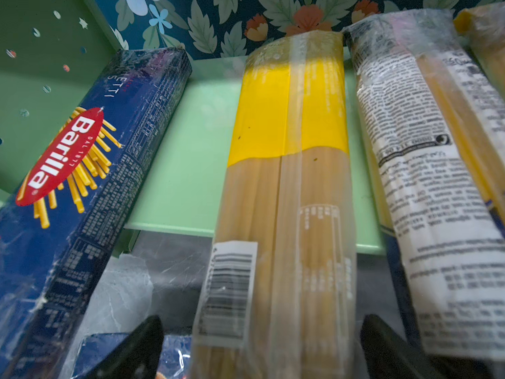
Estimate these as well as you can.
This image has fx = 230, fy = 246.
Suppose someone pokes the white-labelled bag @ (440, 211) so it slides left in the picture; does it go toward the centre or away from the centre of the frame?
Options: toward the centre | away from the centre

toward the centre

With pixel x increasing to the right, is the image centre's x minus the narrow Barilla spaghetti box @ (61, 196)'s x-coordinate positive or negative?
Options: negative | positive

positive

